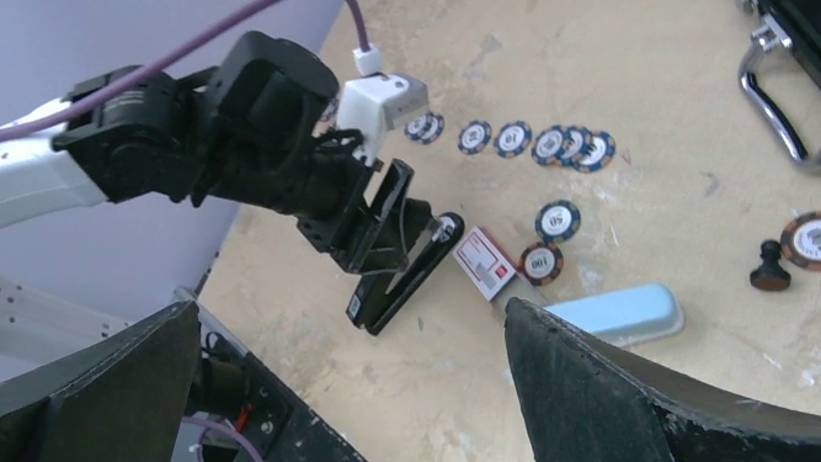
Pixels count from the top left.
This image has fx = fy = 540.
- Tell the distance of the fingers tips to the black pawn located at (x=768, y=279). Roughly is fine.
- 324mm
